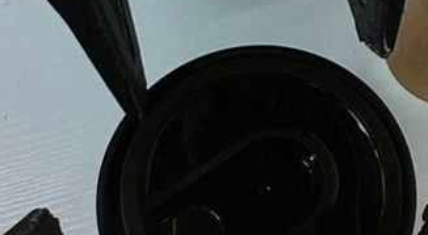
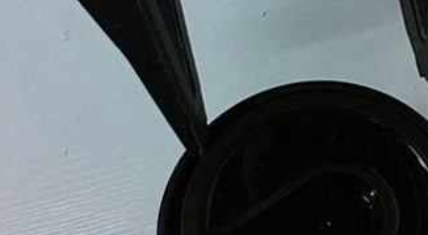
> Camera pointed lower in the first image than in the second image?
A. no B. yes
B. yes
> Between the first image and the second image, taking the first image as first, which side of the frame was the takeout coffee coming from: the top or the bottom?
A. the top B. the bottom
A. the top
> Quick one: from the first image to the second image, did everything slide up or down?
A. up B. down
B. down
